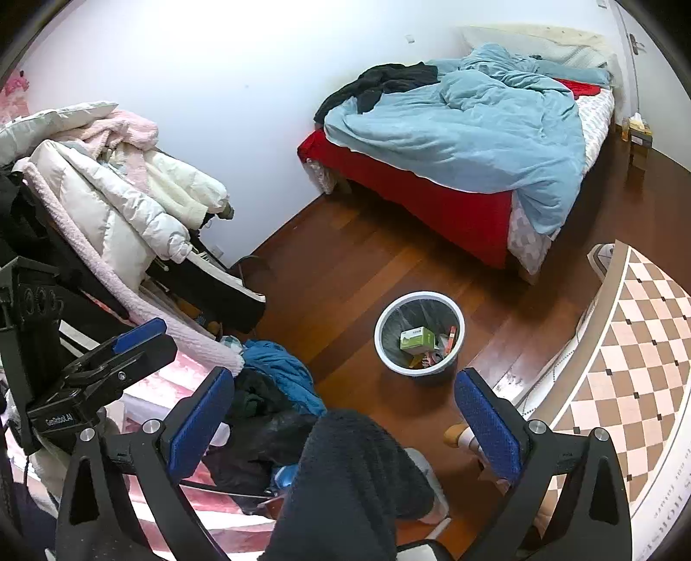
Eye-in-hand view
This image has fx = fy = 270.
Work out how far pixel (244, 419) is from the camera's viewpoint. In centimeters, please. 68.7 cm
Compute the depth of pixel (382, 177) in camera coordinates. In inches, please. 45.0 in
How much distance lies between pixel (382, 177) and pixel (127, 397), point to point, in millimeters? 1252 mm
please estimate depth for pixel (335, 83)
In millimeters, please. 1415 mm
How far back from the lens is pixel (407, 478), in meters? 0.421 m
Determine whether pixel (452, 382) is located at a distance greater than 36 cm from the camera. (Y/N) Y
